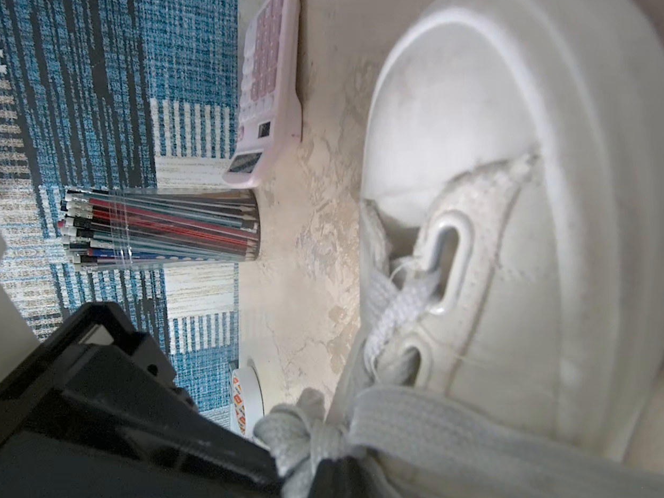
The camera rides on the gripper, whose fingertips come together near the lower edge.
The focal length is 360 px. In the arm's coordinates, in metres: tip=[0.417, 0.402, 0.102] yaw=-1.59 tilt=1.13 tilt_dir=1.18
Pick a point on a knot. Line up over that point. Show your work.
Knot: at (295, 433)
Spot straight below the gripper: (529, 410)
Offset right in the image ≈ -0.016 m
Offset up in the image ≈ 0.006 m (measured in the arm's xy plane; from this camera angle, the point appears below the landing spot)
Image right, in the arm's axes = (cos(yaw), sin(yaw)) = (cos(-1.59), sin(-1.59)) = (-0.019, -1.000)
Image up, in the arm's axes = (-sin(yaw), cos(yaw)) = (1.000, -0.019)
Move = offset right × image right + offset up × image up = -0.016 × (-0.019, -1.000) + 0.006 × (1.000, -0.019) = (0.006, 0.016) m
Goal = tip + move = (0.417, 0.402) + (0.006, 0.016) = (0.423, 0.418) m
Length of the move = √(0.006² + 0.016²) = 0.017 m
Lined up before moving (within 0.02 m)? 0.017 < 0.02, so yes
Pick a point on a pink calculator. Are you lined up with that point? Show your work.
Pink calculator: at (270, 105)
Spot straight below the gripper: (529, 410)
Offset right in the image ≈ -0.201 m
Offset up in the image ≈ 0.148 m
Image right, in the arm's axes = (cos(yaw), sin(yaw)) = (cos(-1.59), sin(-1.59)) = (-0.019, -1.000)
Image up, in the arm's axes = (-sin(yaw), cos(yaw)) = (1.000, -0.019)
Move = offset right × image right + offset up × image up = -0.201 × (-0.019, -1.000) + 0.148 × (1.000, -0.019) = (0.152, 0.198) m
Goal = tip + move = (0.417, 0.402) + (0.152, 0.198) = (0.569, 0.600) m
Length of the move = √(0.152² + 0.198²) = 0.250 m
Lined up (within 0.02 m)? 0.250 ≥ 0.02, so no
